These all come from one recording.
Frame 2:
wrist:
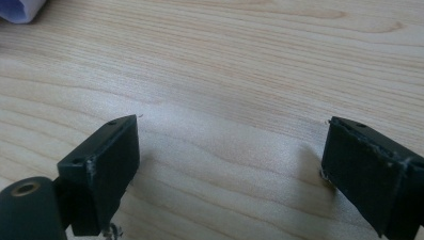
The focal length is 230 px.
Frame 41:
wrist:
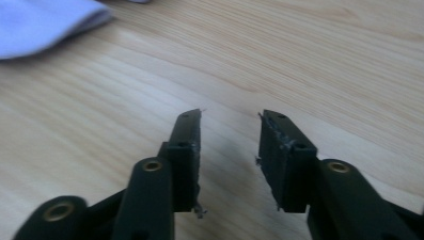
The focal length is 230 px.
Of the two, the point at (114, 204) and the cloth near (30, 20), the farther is the cloth near (30, 20).
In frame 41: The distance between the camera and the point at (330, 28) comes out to 0.162 m.
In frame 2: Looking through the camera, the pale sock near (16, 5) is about 0.130 m away.
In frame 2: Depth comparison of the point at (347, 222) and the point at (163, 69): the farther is the point at (163, 69).
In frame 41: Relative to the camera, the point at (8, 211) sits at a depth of 0.104 m.
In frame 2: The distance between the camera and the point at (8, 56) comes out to 0.128 m.
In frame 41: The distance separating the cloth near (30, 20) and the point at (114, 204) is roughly 0.139 m.
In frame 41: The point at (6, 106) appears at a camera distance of 0.125 m.
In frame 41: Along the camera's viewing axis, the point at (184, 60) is 0.144 m out.
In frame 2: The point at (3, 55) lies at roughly 0.129 m from the camera.
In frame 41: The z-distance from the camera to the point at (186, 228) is 0.105 m.
